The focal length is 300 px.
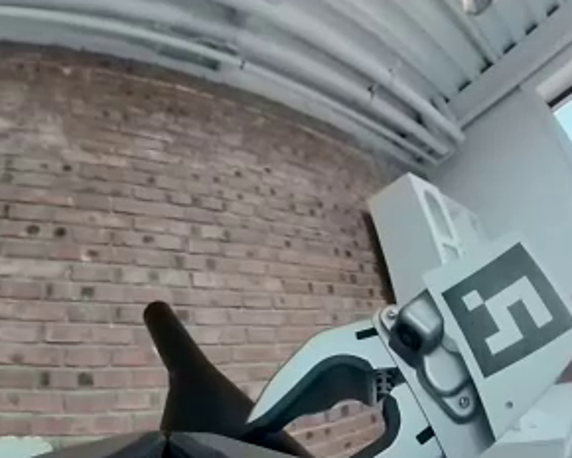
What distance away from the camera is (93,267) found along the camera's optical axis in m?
0.681

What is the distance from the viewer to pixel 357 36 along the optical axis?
1.895 metres

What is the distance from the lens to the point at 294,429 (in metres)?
0.855

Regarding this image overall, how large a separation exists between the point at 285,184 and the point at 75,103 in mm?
923

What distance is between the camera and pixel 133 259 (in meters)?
0.769

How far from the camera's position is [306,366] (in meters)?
0.192

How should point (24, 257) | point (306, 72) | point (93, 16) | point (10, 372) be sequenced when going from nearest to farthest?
point (10, 372), point (24, 257), point (93, 16), point (306, 72)

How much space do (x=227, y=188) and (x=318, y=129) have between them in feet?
3.073

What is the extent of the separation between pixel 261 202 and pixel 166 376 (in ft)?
2.517

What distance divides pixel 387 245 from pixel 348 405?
29.91 inches

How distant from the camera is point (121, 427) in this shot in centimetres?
54.0

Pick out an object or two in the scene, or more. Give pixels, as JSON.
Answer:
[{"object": "lamp", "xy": [196, 380]}]

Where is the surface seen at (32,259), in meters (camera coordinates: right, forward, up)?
(-0.640, 0.576, -0.057)

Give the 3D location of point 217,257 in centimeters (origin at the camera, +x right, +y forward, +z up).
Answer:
(-21.7, 96.7, -9.1)

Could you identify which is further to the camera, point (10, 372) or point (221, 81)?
point (221, 81)

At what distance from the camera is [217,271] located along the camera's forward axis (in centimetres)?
94.0

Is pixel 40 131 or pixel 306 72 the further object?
pixel 306 72

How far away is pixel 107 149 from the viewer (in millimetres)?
894
